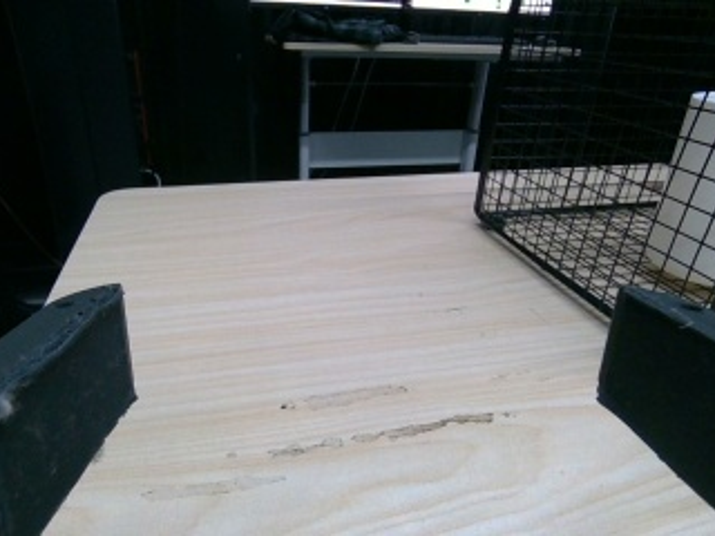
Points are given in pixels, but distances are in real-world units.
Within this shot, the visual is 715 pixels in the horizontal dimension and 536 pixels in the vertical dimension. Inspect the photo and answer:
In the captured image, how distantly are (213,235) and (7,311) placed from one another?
1195 mm

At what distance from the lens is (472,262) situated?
34.5cm

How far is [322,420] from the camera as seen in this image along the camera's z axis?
7.92 inches

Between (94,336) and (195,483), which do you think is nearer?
(94,336)

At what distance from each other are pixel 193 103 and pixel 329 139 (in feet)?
1.776

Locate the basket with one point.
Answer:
(620, 144)

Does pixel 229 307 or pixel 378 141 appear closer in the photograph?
pixel 229 307

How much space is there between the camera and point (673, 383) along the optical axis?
0.072 m

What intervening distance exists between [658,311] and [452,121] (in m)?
2.374

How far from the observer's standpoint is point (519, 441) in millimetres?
199

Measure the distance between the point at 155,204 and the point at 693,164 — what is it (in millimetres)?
393

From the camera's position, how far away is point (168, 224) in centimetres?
37.2

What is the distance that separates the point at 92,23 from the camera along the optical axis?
1.036m

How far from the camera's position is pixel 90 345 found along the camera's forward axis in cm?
7.0

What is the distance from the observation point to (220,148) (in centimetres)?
189.9

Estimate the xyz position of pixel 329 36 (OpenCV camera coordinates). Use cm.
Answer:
(-10.0, -81.2, 169.6)

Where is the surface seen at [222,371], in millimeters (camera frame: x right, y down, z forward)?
(-64, 49, 224)

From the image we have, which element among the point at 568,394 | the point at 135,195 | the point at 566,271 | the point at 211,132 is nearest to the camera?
the point at 568,394
